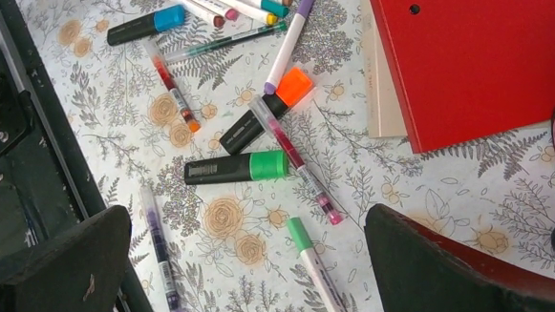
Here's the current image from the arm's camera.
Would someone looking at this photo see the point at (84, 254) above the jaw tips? no
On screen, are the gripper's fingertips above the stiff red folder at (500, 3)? no
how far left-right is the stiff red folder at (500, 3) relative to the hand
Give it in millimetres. right: 191
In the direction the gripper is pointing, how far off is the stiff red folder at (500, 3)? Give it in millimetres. 211
